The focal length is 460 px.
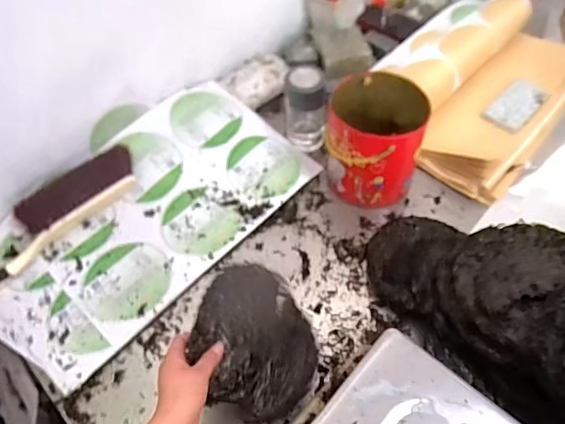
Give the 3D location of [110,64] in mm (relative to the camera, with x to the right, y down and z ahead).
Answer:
(-278, -239, 761)

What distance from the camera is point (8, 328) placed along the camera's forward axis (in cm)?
72.7

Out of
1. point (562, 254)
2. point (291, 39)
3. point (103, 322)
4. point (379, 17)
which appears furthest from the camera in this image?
point (379, 17)

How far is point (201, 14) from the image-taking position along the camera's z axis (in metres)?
0.884

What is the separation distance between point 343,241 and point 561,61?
0.676 meters

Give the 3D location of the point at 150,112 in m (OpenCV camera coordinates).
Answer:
(-0.251, -0.189, 0.892)

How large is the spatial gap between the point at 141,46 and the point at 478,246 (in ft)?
2.101

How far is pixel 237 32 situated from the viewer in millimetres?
972

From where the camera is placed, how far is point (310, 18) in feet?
3.519

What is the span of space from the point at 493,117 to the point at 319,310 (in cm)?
54.9

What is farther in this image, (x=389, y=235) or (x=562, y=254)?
(x=389, y=235)

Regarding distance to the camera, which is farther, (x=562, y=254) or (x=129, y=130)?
(x=129, y=130)

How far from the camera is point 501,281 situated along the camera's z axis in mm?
622

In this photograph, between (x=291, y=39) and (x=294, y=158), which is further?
(x=291, y=39)

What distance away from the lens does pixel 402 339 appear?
0.532 metres

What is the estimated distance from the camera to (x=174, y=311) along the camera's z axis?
0.739 meters

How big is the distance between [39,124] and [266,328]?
1.603 ft

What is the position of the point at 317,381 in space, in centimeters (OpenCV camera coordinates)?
(5.2, 24.6, 66.4)

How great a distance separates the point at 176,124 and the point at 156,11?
20.1 centimetres

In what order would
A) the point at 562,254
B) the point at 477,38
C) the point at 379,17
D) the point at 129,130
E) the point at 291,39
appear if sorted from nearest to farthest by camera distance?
the point at 562,254 → the point at 129,130 → the point at 477,38 → the point at 291,39 → the point at 379,17

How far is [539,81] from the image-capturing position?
3.134 feet

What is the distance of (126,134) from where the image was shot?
2.838 feet

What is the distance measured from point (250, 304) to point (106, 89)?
1.447 ft
